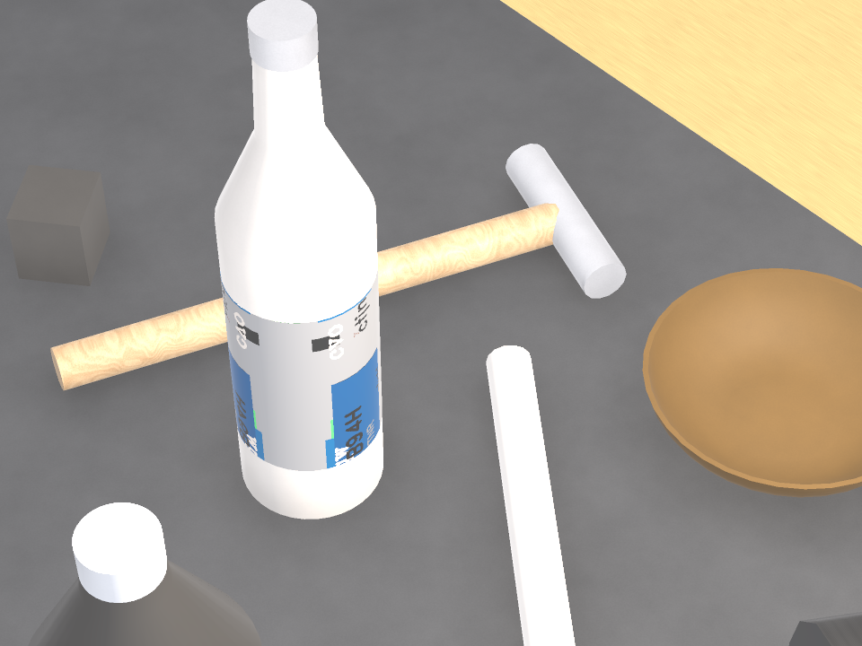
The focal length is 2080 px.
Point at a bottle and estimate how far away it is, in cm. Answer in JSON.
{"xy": [300, 287], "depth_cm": 96.1}
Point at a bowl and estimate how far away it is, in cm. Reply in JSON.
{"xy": [764, 379], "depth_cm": 114.9}
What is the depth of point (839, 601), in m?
1.051
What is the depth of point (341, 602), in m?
1.052
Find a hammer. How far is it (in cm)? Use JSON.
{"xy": [396, 273], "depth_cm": 118.3}
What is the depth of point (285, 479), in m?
1.067
